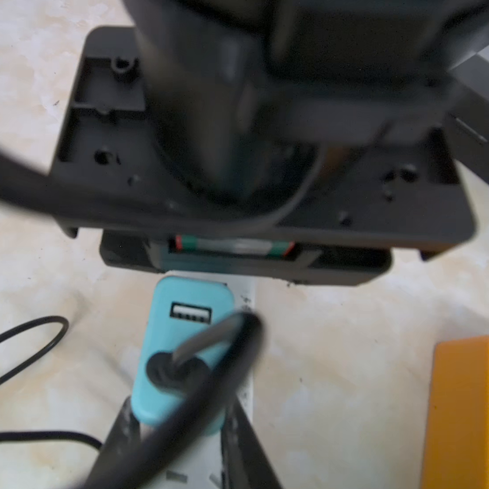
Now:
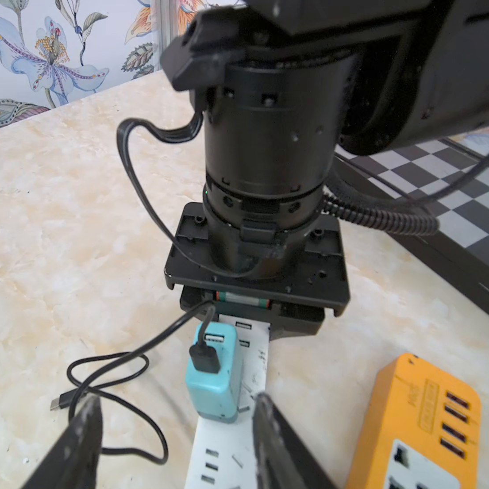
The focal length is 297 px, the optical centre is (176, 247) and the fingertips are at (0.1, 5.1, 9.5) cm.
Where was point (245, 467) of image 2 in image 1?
out of view
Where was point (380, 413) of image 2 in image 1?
[481, 447]
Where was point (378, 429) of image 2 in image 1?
[484, 479]
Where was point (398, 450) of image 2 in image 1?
out of view
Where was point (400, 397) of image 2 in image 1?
out of view
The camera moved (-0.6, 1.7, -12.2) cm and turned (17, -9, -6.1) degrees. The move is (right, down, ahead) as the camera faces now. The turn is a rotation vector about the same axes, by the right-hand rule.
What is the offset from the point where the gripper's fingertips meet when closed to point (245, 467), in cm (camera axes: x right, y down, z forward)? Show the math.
Match in image 1: out of view, so can't triangulate
Estimated depth ≈ 17.4 cm
Right of the camera ≈ 4.0 cm
Down from the camera ≈ 12.1 cm
From the fingertips = (right, down, depth) - fingertips = (4.0, 12.1, 17.4) - (0.1, 5.1, 9.5) = (3.9, 7.0, 7.9) cm
Between the fingers? no
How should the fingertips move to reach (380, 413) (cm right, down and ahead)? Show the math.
Match in image 1: (481, 447)
Lens distortion: small
Corrected for the turn = (481, 447) rotated by (-17, 9, 6.1) degrees = (719, 771)
Parallax in y = 771 - 413 = 358 px
Pixels from centre = 771 - 247 = 524 px
Depth = (focal length · move down - pixels from centre · move ahead) / parallax = (297 · 1.7 - 524 · (-12.2)) / 358 = (504.9 - (-6392.8)) / 358 = 6897.7 / 358 = 19.3 cm
Right of the camera ≈ 13.3 cm
Down from the camera ≈ 10.1 cm
From the fingertips = (right, down, depth) - fingertips = (13.3, 10.1, 19.3) - (0.1, 5.1, 9.5) = (13.2, 5.0, 9.8) cm
Between the fingers? no
